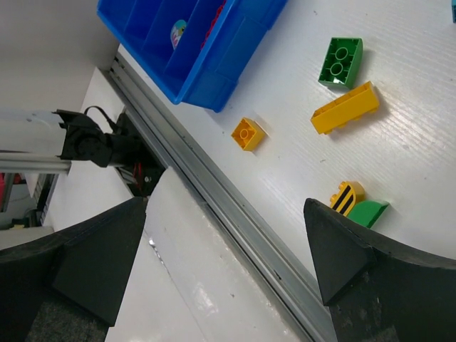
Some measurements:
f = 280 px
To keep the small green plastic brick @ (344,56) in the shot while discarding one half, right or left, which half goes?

Left

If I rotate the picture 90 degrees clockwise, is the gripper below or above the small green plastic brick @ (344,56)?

Above

